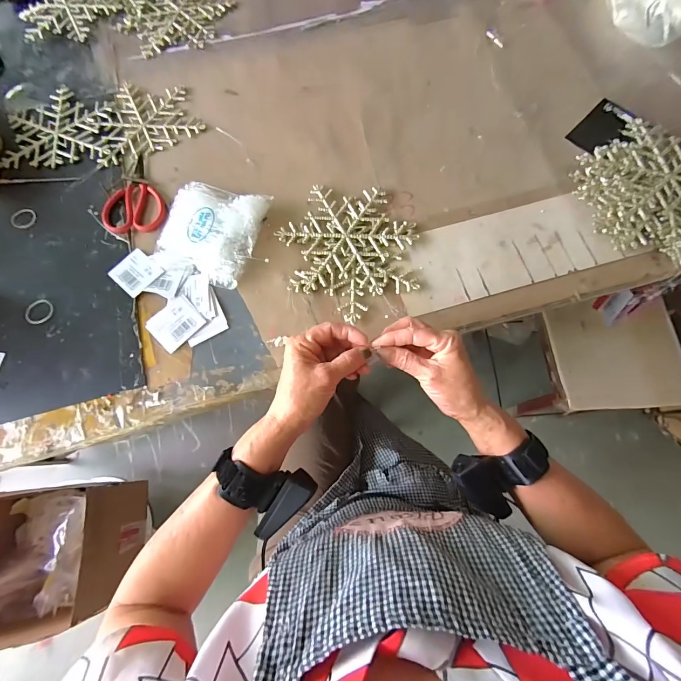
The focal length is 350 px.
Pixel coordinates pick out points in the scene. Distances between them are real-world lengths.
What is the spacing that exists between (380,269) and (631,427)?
1.090 metres

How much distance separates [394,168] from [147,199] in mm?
359

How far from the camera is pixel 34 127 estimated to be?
54.7 cm

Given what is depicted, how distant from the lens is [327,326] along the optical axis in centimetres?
34.5

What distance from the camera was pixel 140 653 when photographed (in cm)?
23.8

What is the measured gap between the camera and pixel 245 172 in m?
0.515

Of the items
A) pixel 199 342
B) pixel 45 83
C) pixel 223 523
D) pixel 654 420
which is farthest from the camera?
pixel 654 420

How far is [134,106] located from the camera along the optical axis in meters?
0.562

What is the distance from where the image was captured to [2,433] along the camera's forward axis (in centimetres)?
40.6

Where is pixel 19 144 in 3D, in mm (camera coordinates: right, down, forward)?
(-492, -300, 537)

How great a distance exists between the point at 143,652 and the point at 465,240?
1.708ft

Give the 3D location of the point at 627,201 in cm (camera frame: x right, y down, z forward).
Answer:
(36.5, -17.7, 44.5)

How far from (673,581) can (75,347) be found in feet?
1.999

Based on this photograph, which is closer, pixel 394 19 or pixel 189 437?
pixel 394 19

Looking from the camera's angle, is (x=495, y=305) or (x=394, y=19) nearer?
(x=495, y=305)

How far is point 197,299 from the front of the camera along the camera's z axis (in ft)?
1.478

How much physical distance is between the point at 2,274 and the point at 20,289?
4.1 cm

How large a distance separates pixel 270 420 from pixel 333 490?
8.38 inches

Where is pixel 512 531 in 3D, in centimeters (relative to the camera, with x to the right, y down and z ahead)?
(14.1, 15.6, 28.6)

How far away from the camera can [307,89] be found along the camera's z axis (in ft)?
1.862

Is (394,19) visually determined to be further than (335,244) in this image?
Yes

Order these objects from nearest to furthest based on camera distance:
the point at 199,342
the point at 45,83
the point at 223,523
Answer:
the point at 223,523
the point at 199,342
the point at 45,83

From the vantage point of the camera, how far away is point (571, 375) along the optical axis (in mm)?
663
